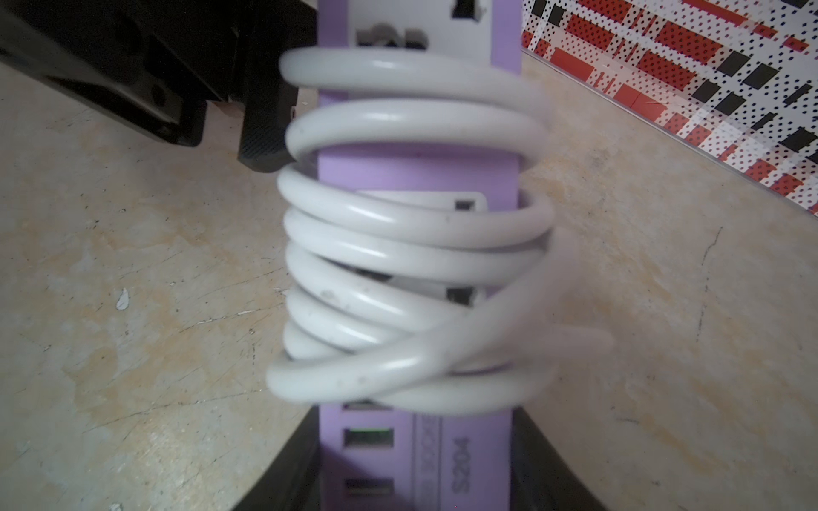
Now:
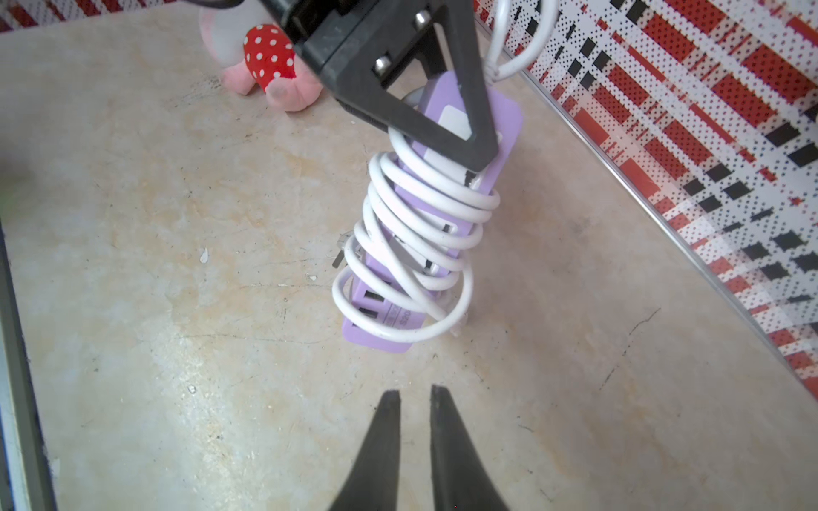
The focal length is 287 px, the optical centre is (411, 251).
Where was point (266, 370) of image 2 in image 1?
[238, 442]
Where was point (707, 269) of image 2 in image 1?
[747, 177]
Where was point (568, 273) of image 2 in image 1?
[606, 212]
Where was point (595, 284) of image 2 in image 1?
[640, 217]
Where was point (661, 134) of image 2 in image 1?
[654, 44]
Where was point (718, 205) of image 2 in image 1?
[741, 101]
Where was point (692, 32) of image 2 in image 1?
out of view
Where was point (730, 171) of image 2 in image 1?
[747, 57]
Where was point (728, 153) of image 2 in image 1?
[741, 36]
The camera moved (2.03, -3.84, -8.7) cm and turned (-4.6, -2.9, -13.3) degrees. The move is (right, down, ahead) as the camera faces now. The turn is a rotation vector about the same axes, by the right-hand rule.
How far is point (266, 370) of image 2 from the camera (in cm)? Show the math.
In image 1: (238, 442)
Lens distortion: small, but non-square pixels can throw off triangulation
Depth ≈ 28.4 cm
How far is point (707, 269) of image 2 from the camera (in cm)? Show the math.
In image 1: (747, 177)
Lens distortion: small
Without the rotation = (747, 177) rotated by (4.6, 2.9, 13.3) degrees = (800, 235)
Parallax in x = 800 - 707 = 93 px
Pixels from centre = 800 - 411 = 389 px
Depth = (focal length * move right - pixels from centre * move ahead) / parallax = (287 * 2.03 - 389 * (-8.7)) / 93 = (582.61 - (-3384.3)) / 93 = 3966.91 / 93 = 42.7 cm
